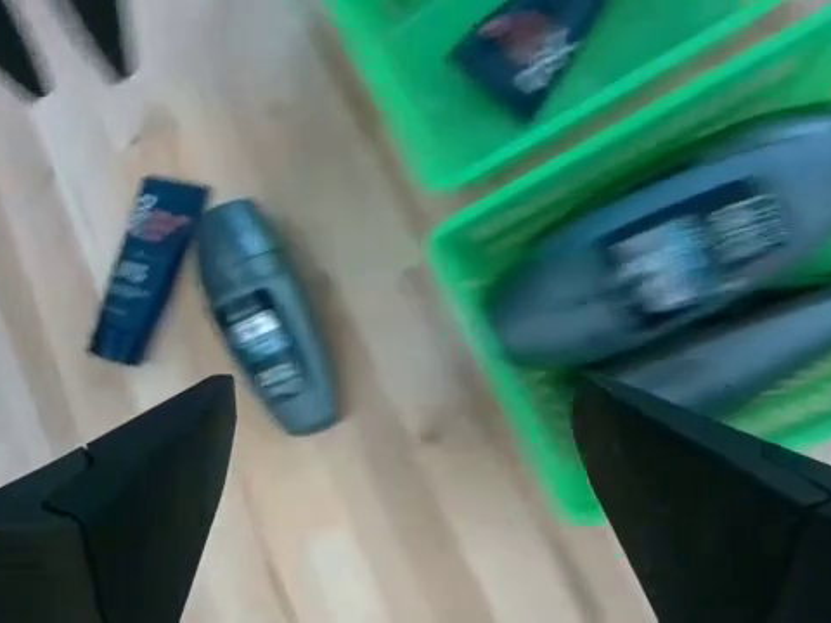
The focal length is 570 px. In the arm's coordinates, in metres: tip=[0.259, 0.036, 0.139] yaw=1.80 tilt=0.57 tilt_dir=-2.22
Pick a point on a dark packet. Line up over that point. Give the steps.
Dark packet: at (521, 42)
Going straight down, the gripper lands at: (494, 383)
Gap right in the picture: about 0.007 m
Gap up in the picture: about 0.139 m
Picture right, in the arm's axes = (cos(yaw), sin(yaw)) = (cos(1.80), sin(1.80)) = (-0.227, 0.974)
Picture up, in the arm's axes = (-sin(yaw), cos(yaw)) = (-0.974, -0.227)
Move = gap right * picture right + gap up * picture up = 0.007 * (-0.227, 0.974) + 0.139 * (-0.974, -0.227) = (-0.137, -0.025) m
Goal = tip + move = (0.259, 0.036) + (-0.137, -0.025) = (0.122, 0.011) m
Distance to move = sqrt((-0.137)^2 + (-0.025)^2) = 0.139 m
Lined up already (within 0.02 m)? 0.139 >= 0.02, so no
